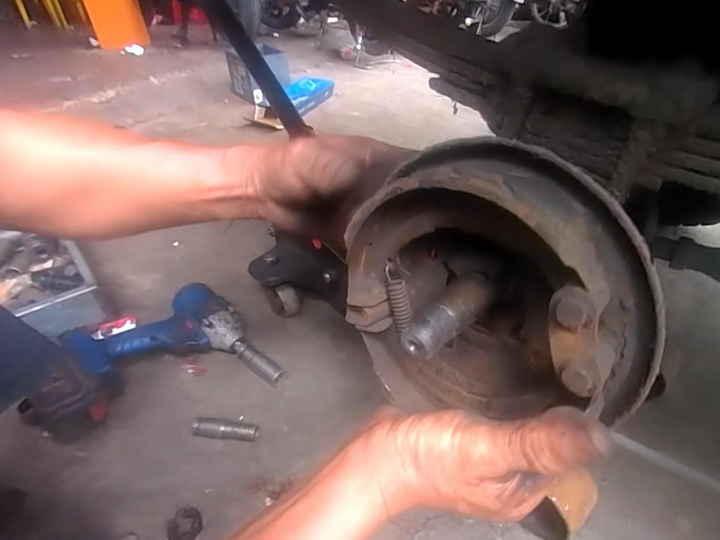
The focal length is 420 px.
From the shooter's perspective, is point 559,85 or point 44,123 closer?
point 559,85

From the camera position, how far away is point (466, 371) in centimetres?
25.6

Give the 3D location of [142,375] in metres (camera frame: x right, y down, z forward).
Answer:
(-0.297, 0.145, 0.607)

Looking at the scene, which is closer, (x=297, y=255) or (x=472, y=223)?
(x=472, y=223)

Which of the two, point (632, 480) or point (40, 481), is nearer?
point (632, 480)

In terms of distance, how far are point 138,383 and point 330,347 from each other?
0.260 metres

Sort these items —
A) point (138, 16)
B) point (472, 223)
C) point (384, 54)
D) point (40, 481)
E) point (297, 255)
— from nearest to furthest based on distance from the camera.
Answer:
point (472, 223)
point (40, 481)
point (297, 255)
point (384, 54)
point (138, 16)

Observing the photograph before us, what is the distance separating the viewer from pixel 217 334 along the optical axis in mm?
604

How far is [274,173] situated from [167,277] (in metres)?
0.592

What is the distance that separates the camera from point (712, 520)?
39.6 centimetres

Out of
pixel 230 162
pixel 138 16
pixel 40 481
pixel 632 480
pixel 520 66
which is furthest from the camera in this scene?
pixel 138 16

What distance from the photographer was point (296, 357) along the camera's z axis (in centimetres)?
62.1

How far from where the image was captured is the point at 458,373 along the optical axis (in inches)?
10.18

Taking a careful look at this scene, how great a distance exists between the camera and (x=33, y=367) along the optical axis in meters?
0.253

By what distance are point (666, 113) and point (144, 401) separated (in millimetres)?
626

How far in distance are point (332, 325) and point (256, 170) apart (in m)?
0.411

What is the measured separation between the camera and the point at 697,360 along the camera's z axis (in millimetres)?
542

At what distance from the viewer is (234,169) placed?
29.6cm

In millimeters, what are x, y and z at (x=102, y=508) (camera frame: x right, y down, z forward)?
(-269, 252, 470)

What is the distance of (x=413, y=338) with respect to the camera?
0.636 feet

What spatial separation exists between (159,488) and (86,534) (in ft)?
0.225

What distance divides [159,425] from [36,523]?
13.5 cm

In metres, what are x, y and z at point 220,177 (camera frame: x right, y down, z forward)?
(-0.095, -0.064, 0.300)
